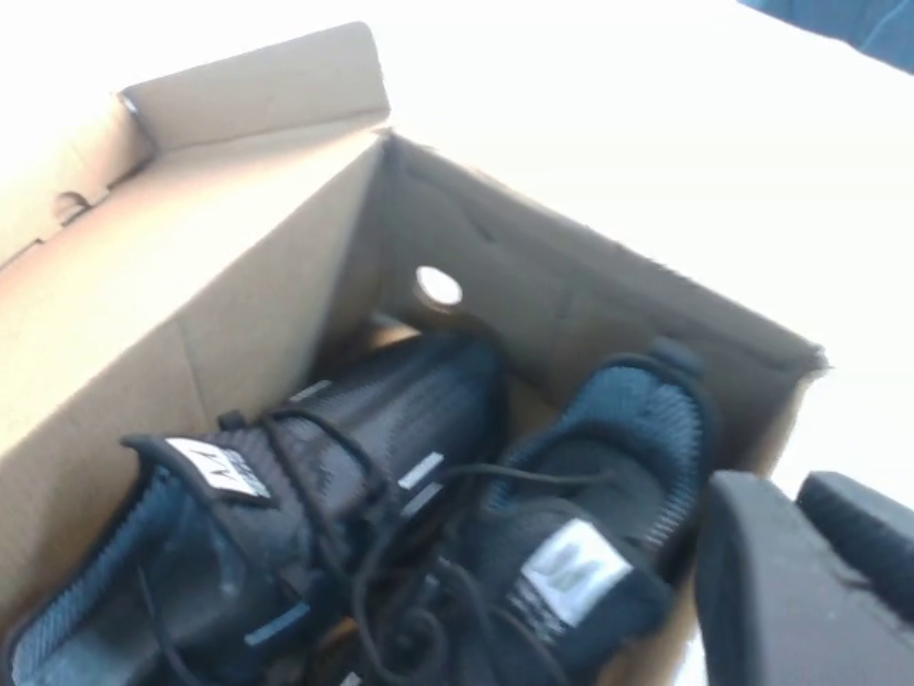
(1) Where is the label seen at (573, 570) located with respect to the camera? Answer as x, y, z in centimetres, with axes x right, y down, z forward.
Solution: (4.1, 7.0, 29.3)
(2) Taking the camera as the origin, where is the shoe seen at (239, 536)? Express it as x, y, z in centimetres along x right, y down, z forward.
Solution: (-7.1, 5.8, 29.2)
